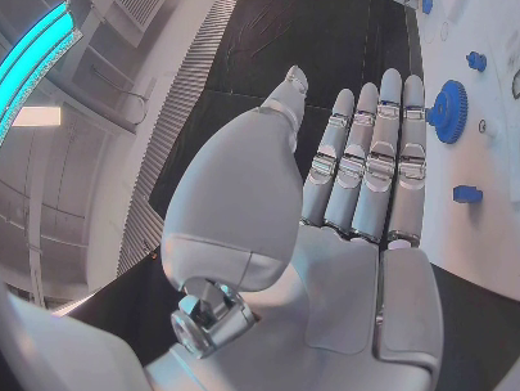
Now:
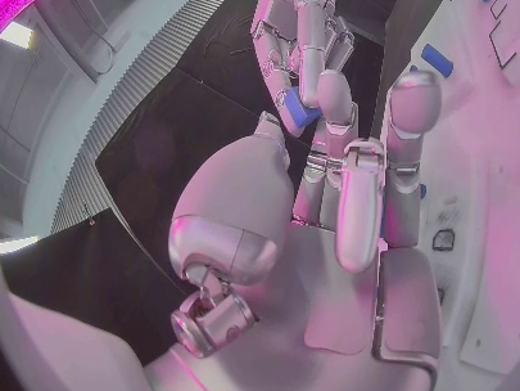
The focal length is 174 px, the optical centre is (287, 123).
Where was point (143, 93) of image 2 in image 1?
[180, 124]
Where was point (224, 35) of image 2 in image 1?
[241, 42]
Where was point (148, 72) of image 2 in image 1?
[180, 104]
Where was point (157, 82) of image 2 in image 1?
[190, 110]
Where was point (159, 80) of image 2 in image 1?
[192, 107]
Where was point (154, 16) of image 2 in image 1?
[173, 54]
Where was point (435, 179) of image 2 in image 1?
[492, 36]
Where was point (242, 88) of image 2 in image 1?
[271, 82]
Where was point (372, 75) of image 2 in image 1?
[395, 19]
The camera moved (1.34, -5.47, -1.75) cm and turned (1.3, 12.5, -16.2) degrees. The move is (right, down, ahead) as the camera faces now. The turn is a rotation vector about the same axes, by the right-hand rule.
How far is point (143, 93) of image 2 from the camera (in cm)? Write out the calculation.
Match in image 1: (180, 124)
Lens distortion: too large to triangulate
Estimated depth ~ 101.3 cm
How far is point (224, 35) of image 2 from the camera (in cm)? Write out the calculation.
Match in image 1: (241, 42)
Lens distortion: too large to triangulate
Estimated depth ~ 115.6 cm
